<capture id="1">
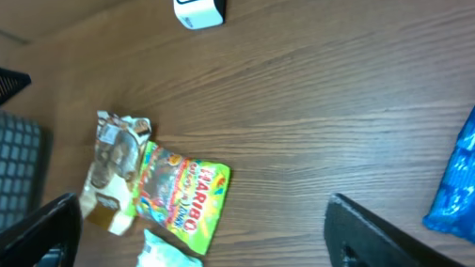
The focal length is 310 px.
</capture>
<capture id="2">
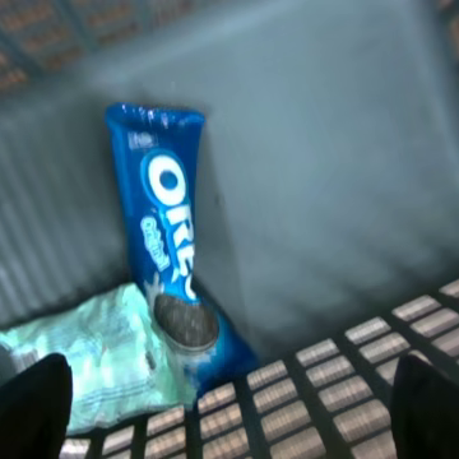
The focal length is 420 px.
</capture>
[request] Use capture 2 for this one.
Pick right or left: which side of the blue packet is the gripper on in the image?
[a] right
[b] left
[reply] a
